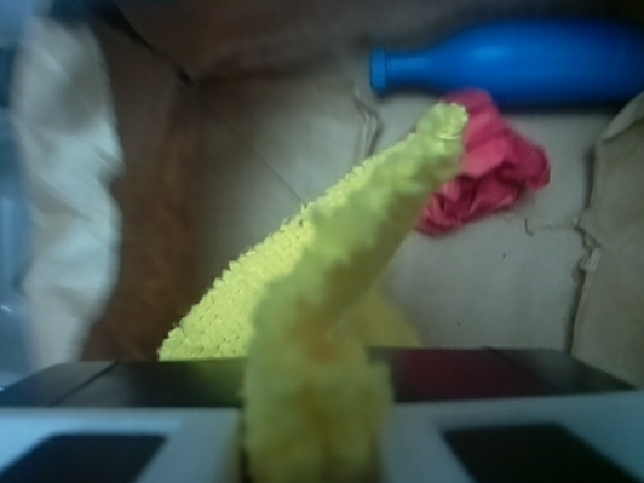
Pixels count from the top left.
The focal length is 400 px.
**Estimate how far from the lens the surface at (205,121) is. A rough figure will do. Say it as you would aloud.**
eight inches

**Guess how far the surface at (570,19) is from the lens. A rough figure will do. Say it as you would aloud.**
seven inches

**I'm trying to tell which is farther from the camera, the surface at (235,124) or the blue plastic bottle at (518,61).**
the surface at (235,124)

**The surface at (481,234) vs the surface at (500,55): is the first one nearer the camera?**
no

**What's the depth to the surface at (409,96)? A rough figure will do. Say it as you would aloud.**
eight inches

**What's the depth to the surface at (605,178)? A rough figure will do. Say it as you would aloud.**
seven inches

